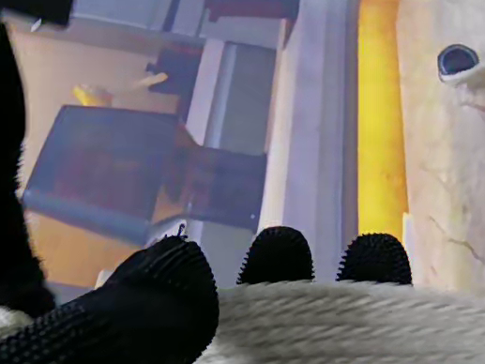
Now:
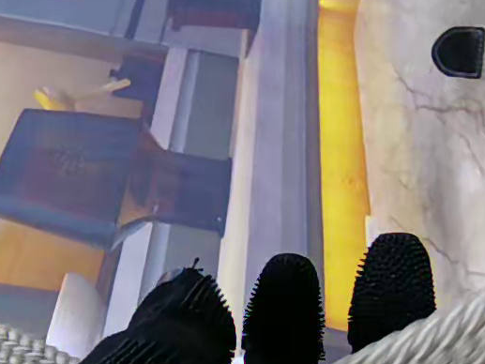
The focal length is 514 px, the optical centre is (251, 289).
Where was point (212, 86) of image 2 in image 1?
[249, 79]
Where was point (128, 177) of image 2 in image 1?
[163, 174]
